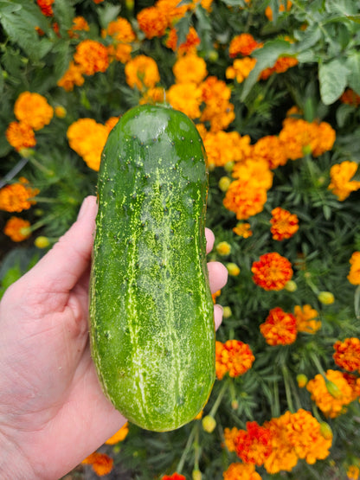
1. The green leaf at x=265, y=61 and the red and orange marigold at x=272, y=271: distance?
0.200 meters
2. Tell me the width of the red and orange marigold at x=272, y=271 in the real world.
0.037 meters
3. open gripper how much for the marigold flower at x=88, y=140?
0.041 meters
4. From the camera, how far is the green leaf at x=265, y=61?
0.469 meters
